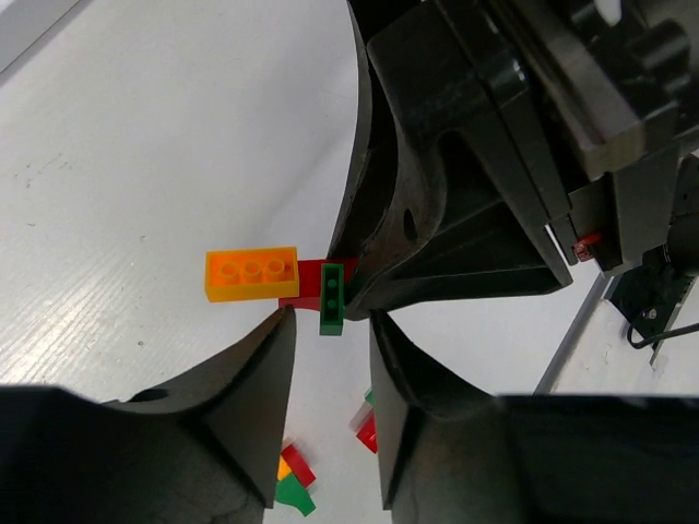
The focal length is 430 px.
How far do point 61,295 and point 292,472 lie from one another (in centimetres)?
17.7

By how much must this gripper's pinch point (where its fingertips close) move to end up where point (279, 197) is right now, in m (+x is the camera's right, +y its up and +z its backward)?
(-0.041, 0.064, -0.144)

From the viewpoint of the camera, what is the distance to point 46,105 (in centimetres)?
24.4

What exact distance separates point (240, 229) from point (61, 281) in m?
0.107

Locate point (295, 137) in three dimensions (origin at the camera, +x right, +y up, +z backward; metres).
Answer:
(-0.037, 0.089, -0.298)

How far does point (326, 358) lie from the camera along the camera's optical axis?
302mm

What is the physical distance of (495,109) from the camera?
61mm

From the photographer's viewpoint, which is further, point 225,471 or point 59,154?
point 59,154

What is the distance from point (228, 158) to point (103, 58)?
9.2cm

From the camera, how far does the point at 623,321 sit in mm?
410

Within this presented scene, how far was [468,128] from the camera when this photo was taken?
63 mm

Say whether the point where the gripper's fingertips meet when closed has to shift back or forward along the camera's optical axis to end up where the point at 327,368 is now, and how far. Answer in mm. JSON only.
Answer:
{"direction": "forward", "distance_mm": 153}

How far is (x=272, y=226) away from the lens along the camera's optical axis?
291 millimetres

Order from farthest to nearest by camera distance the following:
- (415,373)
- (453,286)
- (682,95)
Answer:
(453,286), (415,373), (682,95)

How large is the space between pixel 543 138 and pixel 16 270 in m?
0.275

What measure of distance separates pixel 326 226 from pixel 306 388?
0.374 feet

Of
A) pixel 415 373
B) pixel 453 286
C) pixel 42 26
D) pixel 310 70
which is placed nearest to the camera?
pixel 415 373

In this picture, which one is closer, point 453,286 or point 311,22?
point 453,286

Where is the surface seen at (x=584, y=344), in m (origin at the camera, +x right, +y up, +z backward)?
(0.217, -0.073, -0.389)

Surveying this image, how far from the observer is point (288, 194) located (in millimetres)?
296

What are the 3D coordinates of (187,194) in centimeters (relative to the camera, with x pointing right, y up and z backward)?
(-10.2, 4.4, -27.1)

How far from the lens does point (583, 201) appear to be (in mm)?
91

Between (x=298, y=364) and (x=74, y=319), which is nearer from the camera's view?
(x=74, y=319)

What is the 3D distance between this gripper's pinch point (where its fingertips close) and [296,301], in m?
0.017

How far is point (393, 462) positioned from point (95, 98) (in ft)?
0.896

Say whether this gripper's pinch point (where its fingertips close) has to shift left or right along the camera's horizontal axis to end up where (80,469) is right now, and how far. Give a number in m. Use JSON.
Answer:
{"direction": "left", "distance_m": 0.019}

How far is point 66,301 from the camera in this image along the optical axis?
245 mm
